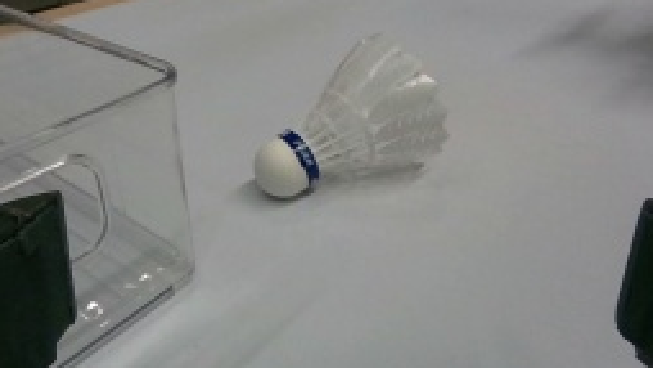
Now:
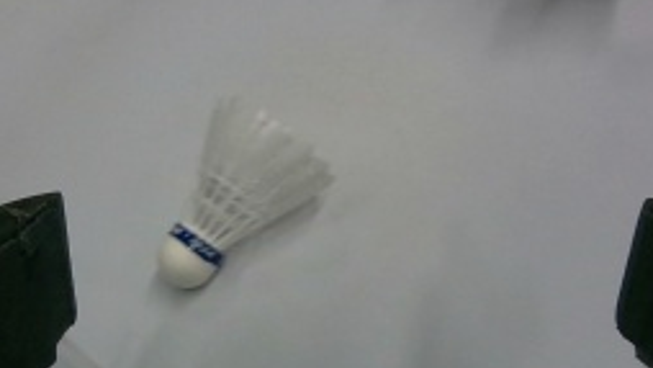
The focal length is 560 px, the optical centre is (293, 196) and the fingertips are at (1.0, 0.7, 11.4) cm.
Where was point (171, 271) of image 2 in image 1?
[266, 167]
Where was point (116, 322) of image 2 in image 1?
[193, 207]
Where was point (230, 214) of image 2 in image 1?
[340, 130]
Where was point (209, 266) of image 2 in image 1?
[304, 177]
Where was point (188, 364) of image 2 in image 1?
[253, 253]
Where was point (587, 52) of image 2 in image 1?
out of view
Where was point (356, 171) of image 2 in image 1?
[463, 159]
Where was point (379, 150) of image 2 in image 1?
[489, 150]
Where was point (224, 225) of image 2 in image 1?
[331, 139]
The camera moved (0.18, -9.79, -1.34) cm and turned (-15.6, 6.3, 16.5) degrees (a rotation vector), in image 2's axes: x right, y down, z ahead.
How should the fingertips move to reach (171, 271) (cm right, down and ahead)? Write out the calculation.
Match in image 1: (266, 167)
Lens distortion: small
Without the rotation = (266, 167) rotated by (15.6, -6.3, -16.5) degrees = (171, 28)
Parallax in y = 28 − 271 = -243 px
Pixels from centre = 28 − 196 = -168 px
Depth = (focal length × move down − pixels from centre × move ahead) / parallax = (560 × (-9.79) − (-168) × (-1.34)) / (-243) = (-5482.4 − 225.12) / (-243) = -5707.52 / (-243) = 23.5 cm
Right of the camera = (x − centre x) × depth / focal length = (171 − 293) × 23.5 / 560 = -5.1 cm
Down from the camera = (y − centre y) × depth / focal length = (271 − 196) × 23.5 / 560 = 3.1 cm
From the fingertips = (right, down, depth) − fingertips = (-5.1, 3.1, 23.5) − (1.0, 0.7, 11.4) = (-6.1, 2.4, 12.1) cm
Between the fingers? no
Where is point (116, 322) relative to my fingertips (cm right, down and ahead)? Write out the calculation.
Match in image 1: (193, 207)
Lens distortion: small
Without the rotation = (193, 207) rotated by (15.6, -6.3, -16.5) degrees = (110, 91)
Parallax in y = 91 − 322 = -231 px
Pixels from centre = 91 − 196 = -105 px
Depth = (focal length × move down − pixels from centre × move ahead) / parallax = (560 × (-9.79) − (-105) × (-1.34)) / (-231) = (-5482.4 − 140.7) / (-231) = -5623.1 / (-231) = 24.3 cm
Right of the camera = (x − centre x) × depth / focal length = (116 − 293) × 24.3 / 560 = -7.7 cm
Down from the camera = (y − centre y) × depth / focal length = (322 − 196) × 24.3 / 560 = 5.5 cm
From the fingertips = (right, down, depth) − fingertips = (-7.7, 5.5, 24.3) − (1.0, 0.7, 11.4) = (-8.7, 4.8, 12.9) cm
Between the fingers? no
